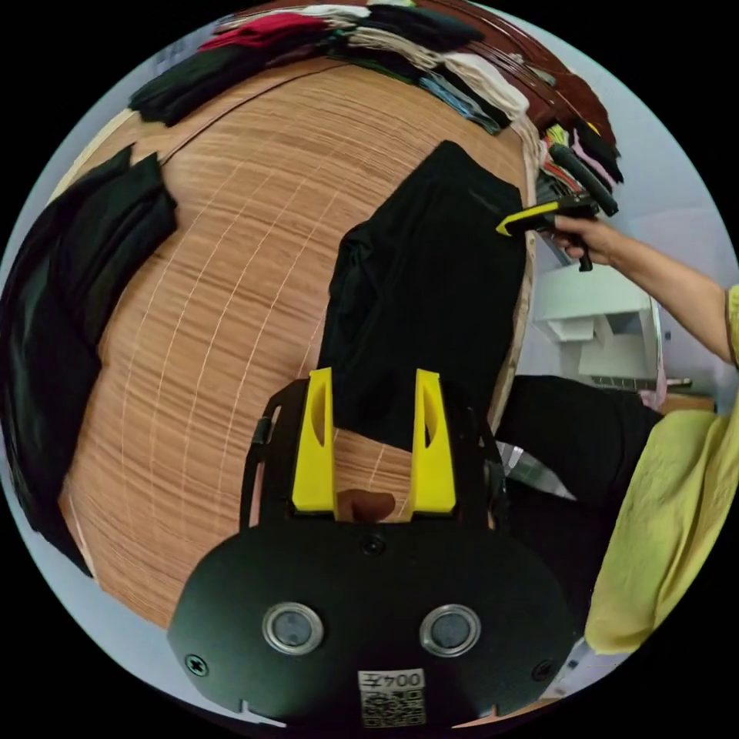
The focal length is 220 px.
[INFO] pixel [220, 212] camera range: 0.208 meters
[INFO] pixel [437, 239]-pixel [229, 409] closer to camera: pixel [229, 409]
[INFO] camera depth of pixel [212, 519]: 0.221 meters
